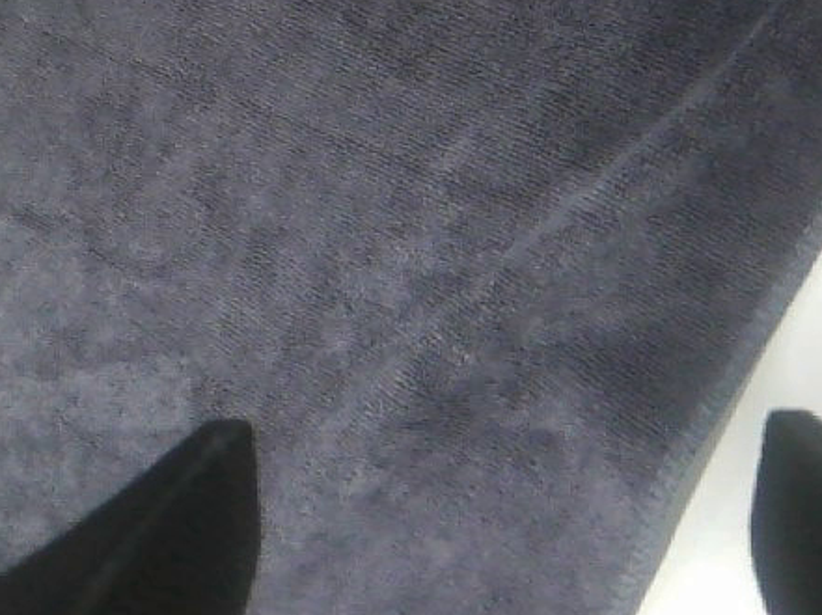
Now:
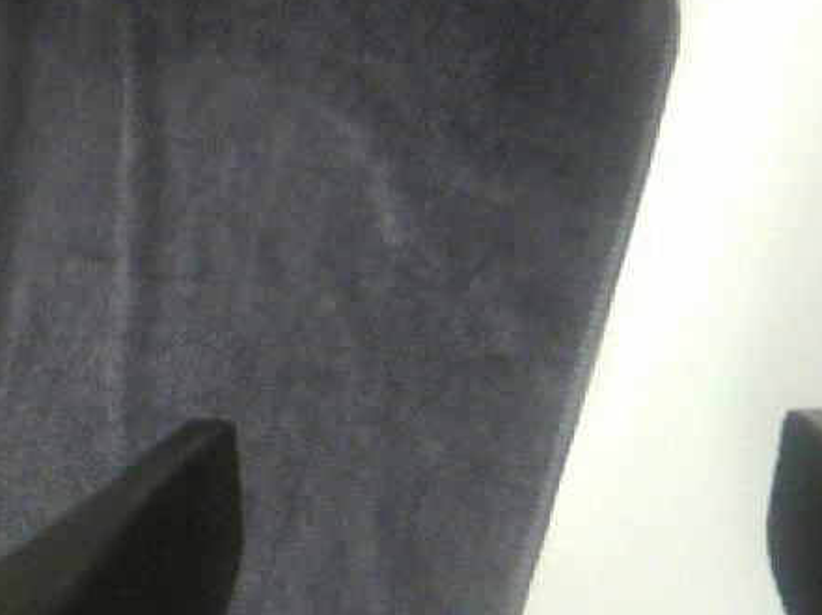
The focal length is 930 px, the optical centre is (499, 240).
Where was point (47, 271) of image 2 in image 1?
out of view
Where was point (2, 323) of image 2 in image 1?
out of view
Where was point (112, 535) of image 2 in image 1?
on the gripper
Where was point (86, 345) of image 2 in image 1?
[7, 335]
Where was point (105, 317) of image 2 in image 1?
[32, 300]
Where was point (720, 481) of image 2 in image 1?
out of view
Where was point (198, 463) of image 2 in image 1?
on the gripper
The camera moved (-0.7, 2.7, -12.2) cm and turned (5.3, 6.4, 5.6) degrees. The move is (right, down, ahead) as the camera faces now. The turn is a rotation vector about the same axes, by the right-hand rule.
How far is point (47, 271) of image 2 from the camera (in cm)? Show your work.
Match in image 1: out of view, so can't triangulate
Depth by eye ~ 39.6 cm
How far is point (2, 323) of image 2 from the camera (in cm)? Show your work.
Match in image 1: out of view, so can't triangulate
Depth by eye ~ 39.7 cm
